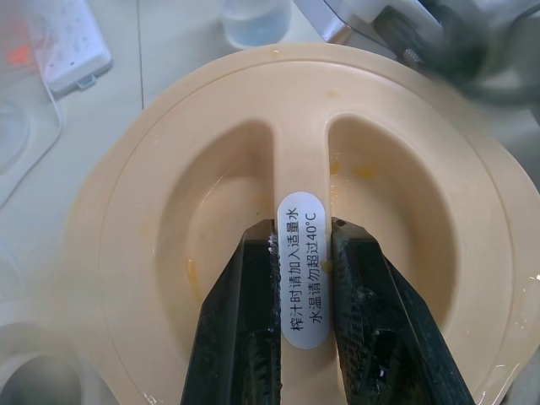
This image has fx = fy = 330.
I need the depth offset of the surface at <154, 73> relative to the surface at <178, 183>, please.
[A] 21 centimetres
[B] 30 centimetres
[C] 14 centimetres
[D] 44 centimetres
B
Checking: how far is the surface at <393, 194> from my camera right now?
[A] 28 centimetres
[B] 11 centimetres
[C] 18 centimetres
B
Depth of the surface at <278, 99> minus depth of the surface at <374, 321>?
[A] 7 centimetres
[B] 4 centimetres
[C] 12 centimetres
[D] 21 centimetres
B
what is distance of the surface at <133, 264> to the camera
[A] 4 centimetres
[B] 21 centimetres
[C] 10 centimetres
C
